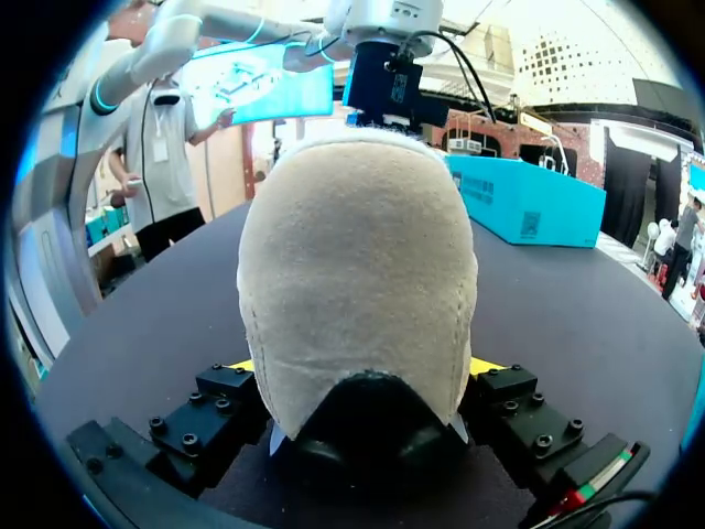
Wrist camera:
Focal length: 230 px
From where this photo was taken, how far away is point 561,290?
In this image, the depth of point 561,290 is roughly 20.8 cm.
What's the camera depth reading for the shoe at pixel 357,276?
The shoe at pixel 357,276 sits 5.6 cm from the camera.
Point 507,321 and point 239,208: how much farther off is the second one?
With point 507,321 set to zero depth, point 239,208 sits at 43.3 cm.
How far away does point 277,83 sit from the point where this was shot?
The estimated depth of point 277,83 from the camera is 99.7 cm.
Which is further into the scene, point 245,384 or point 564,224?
Of the pair point 245,384 and point 564,224, the one farther out is point 564,224.
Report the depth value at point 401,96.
The distance between the camera and point 401,96 comes out to 19.3 cm.
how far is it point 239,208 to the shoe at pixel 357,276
Point 239,208 and the shoe at pixel 357,276 are 69.4 cm apart.
